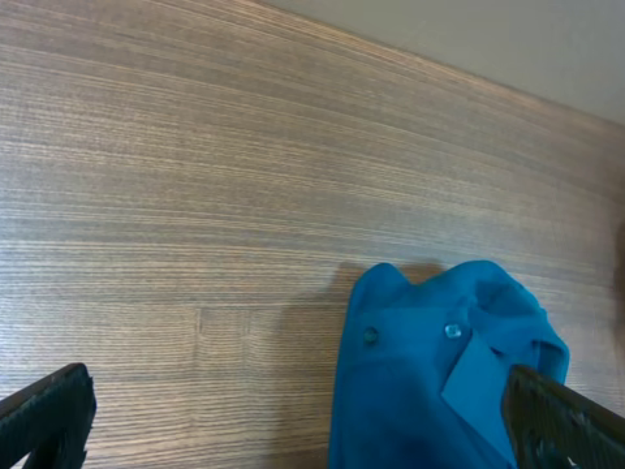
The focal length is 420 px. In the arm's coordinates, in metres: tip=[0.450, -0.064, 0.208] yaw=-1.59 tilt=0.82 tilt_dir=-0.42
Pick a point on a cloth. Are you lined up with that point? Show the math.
Cloth: at (438, 336)
Going straight down, the gripper lands at: (174, 364)
Error right in the picture ≈ 0.184 m
Error up in the picture ≈ 0.022 m
Picture right, in the arm's axes = (cos(yaw), sin(yaw)) = (cos(-1.59), sin(-1.59)) = (-0.019, -1.000)
Picture up, in the arm's axes = (-sin(yaw), cos(yaw)) = (1.000, -0.019)
Move = error right × picture right + error up × picture up = 0.184 × (-0.019, -1.000) + 0.022 × (1.000, -0.019) = (0.019, -0.184) m
Goal = tip + move = (0.450, -0.064) + (0.019, -0.184) = (0.469, -0.248) m
Distance to move = √(0.019² + (-0.184)²) = 0.185 m
Lined up (within 0.02 m)? 0.185 ≥ 0.02, so no
